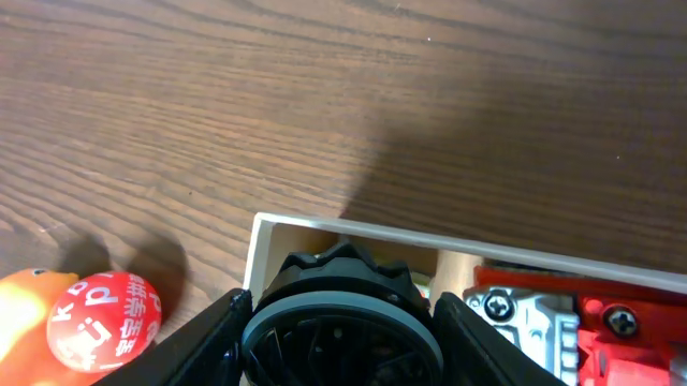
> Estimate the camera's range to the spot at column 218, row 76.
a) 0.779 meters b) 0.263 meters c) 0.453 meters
b
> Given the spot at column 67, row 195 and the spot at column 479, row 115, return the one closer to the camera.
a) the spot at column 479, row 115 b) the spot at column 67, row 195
a
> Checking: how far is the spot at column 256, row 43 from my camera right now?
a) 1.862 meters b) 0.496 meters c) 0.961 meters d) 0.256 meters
d
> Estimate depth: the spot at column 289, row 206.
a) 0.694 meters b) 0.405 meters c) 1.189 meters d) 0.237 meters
d
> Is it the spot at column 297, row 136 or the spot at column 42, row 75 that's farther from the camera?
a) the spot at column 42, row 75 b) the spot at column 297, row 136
a
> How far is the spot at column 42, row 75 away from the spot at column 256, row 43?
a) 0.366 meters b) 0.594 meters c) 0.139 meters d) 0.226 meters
d
